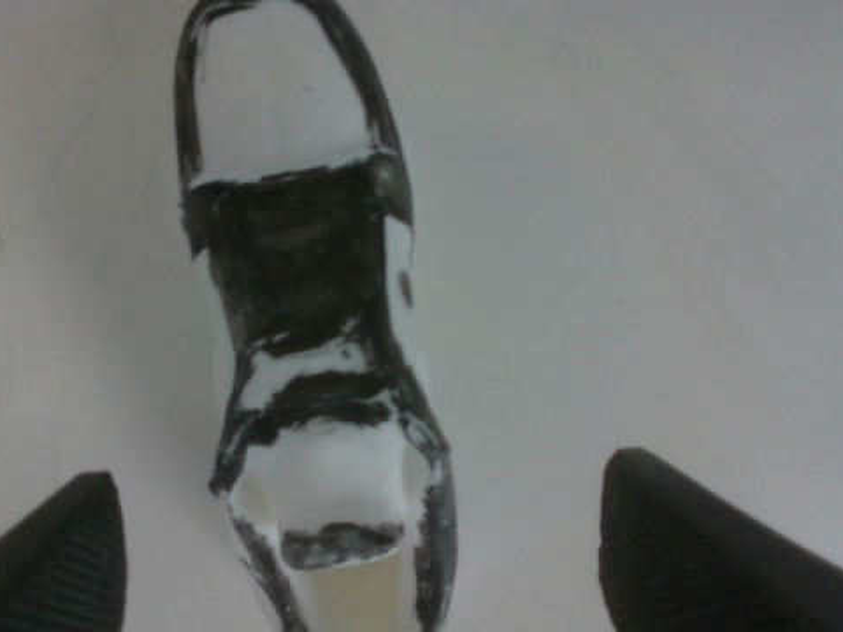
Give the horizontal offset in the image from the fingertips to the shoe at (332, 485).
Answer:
Left: 0.7 cm.
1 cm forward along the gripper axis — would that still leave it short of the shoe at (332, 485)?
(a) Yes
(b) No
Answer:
a
